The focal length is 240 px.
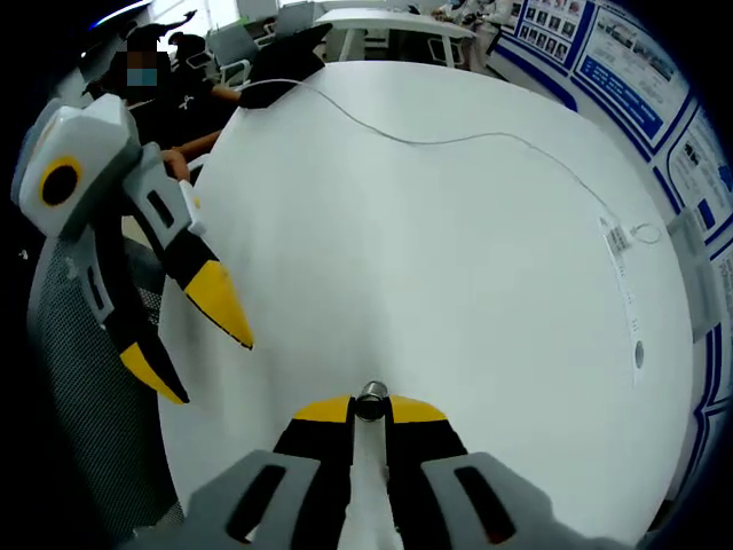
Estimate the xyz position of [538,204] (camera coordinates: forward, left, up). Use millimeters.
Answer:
(236, -207, 98)

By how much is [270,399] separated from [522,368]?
0.686 feet

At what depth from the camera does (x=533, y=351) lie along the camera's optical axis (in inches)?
6.93

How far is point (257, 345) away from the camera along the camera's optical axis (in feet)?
0.57

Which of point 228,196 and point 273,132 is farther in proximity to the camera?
point 273,132

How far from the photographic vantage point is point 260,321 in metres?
0.18

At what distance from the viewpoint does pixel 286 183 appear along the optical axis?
23.2 cm

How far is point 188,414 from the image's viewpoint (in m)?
0.15

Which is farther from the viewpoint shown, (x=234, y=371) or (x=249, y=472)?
(x=234, y=371)

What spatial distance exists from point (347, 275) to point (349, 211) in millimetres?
65

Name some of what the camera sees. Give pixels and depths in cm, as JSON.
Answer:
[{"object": "spring", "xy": [371, 401], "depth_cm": 11.4}]

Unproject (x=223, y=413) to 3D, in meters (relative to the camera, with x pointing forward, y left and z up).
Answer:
(0.152, 0.122, -0.107)

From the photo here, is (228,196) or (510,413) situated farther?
(228,196)

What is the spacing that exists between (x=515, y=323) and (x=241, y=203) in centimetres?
29.6

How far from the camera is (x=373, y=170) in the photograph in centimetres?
24.0

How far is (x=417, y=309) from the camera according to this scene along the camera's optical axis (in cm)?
18.8

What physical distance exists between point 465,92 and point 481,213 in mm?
333

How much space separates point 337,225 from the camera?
214 mm
